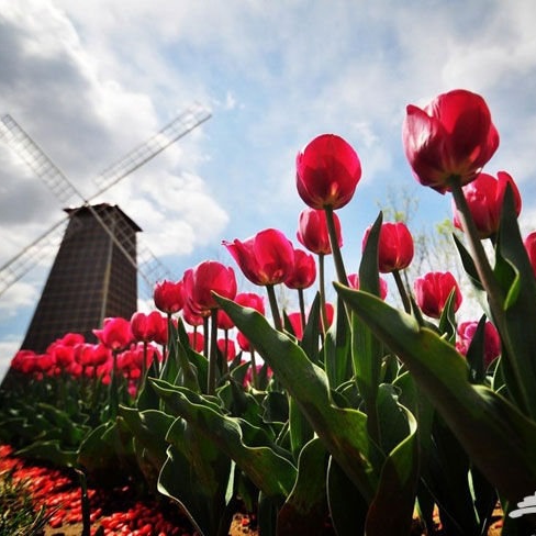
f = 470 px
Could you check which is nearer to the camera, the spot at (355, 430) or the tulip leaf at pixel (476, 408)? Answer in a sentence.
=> The tulip leaf at pixel (476, 408) is in front.
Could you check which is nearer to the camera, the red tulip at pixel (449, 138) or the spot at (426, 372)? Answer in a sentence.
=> The spot at (426, 372) is in front.
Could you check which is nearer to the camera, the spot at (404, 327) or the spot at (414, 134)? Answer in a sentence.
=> The spot at (404, 327) is in front.
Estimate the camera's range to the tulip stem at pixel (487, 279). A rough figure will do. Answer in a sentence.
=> Its depth is about 0.30 meters.
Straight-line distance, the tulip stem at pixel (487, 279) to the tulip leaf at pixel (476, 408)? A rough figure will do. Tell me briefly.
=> approx 0.08 meters
